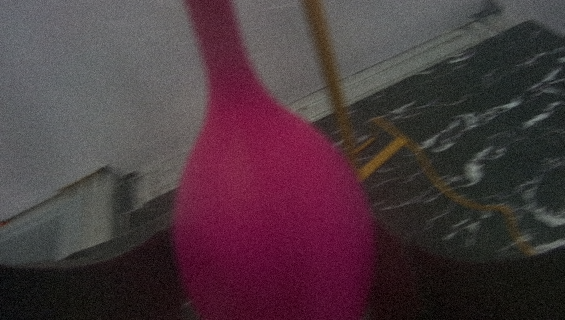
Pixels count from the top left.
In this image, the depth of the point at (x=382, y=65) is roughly 51.5 cm.
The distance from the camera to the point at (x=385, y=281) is 8.8 cm.
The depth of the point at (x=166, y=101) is 45.9 cm.
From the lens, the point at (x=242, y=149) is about 7.6 cm away.
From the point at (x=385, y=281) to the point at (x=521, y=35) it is 52.4 cm.
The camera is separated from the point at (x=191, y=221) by 8.5 cm.
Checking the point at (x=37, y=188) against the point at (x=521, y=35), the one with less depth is the point at (x=521, y=35).
